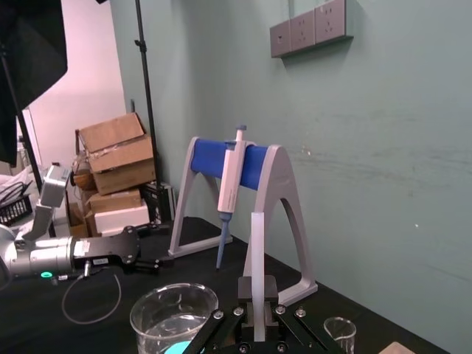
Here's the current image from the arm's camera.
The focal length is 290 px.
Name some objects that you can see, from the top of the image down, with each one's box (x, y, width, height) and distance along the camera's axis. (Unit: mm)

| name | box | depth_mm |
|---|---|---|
| black light stand | [135, 0, 27, 189] | 1088 |
| black softbox light | [0, 0, 67, 164] | 1105 |
| cardboard box | [78, 113, 77, 82] | 1765 |
| pipette stand | [169, 138, 149, 167] | 423 |
| cardboard box | [87, 189, 55, 25] | 1718 |
| white box | [94, 201, 56, 32] | 1707 |
| cardboard box | [66, 203, 22, 35] | 2056 |
| small glass beaker | [130, 283, 88, 71] | 357 |
| small glass beaker | [324, 317, 32, 37] | 381 |

